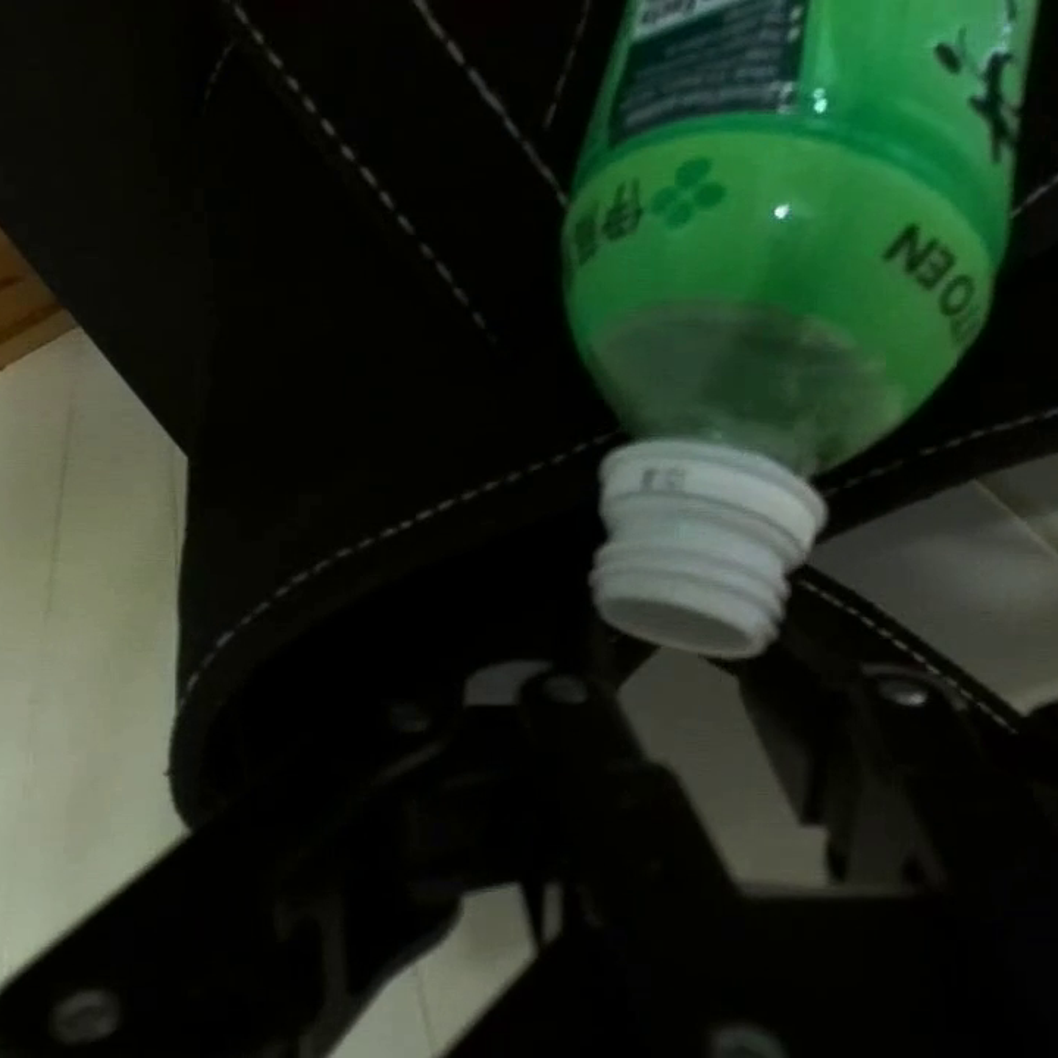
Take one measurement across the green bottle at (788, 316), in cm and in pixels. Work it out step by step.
True size ≈ 6.0 cm
Edge pixels: (566, 287), (971, 341)
Size in pixels = √((971 - 566)² + (341 - 287)²) = 409 px
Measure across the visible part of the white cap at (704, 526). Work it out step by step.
True size ≈ 2.9 cm
Edge pixels: (676, 648), (723, 446)
Size in pixels = √((723 - 676)² + (648 - 446)²) = 207 px
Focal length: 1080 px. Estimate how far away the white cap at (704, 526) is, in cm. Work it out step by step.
Depth = focal length × true size / size in pixels = 1080 × 2.9 / 207 = 15.1 cm
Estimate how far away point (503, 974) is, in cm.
33.6
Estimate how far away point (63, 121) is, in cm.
41.5
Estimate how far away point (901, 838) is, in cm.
10.8
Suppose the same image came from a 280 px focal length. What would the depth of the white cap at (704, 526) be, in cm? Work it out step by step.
Depth = focal length × true size / size in pixels = 280 × 2.9 / 207 = 3.9 cm
